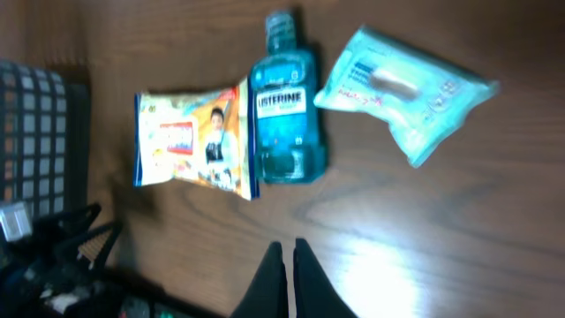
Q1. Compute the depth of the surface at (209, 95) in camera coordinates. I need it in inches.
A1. 13.1 in

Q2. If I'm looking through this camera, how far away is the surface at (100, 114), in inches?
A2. 20.3 in

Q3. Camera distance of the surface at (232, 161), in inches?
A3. 12.4 in

